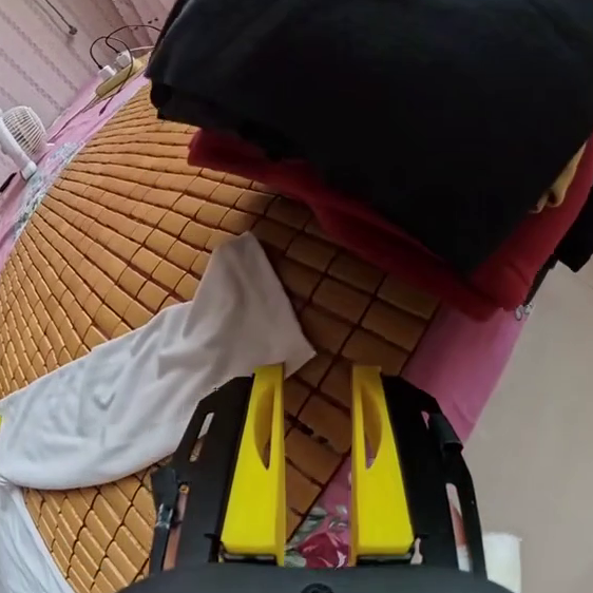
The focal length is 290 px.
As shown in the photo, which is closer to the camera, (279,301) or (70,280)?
(279,301)

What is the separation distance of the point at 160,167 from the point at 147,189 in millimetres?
40

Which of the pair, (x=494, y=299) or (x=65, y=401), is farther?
(x=65, y=401)

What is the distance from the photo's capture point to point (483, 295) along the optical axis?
0.374ft

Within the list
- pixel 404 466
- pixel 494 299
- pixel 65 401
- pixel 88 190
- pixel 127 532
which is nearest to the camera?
pixel 404 466

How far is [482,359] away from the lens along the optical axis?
181 mm

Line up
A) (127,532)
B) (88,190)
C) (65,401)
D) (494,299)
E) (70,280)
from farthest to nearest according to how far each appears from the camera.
(88,190) → (70,280) → (65,401) → (127,532) → (494,299)

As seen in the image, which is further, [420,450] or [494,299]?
[494,299]

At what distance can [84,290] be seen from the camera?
33.0cm

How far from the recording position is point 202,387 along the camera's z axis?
0.708 feet

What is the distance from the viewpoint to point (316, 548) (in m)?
0.147

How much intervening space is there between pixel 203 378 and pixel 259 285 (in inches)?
3.35

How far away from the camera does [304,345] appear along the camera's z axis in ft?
0.668

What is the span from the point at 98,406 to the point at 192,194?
245mm

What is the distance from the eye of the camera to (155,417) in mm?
218

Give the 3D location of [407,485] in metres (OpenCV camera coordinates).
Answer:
(0.027, 0.045, 0.059)

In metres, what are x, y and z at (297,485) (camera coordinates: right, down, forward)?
(-0.001, 0.122, 0.166)

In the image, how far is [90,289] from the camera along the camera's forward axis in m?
0.327

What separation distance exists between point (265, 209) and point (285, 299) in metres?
0.099

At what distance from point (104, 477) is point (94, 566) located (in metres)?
0.106

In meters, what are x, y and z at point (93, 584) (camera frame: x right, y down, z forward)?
(-0.226, 0.274, 0.163)

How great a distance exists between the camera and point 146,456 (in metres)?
0.205
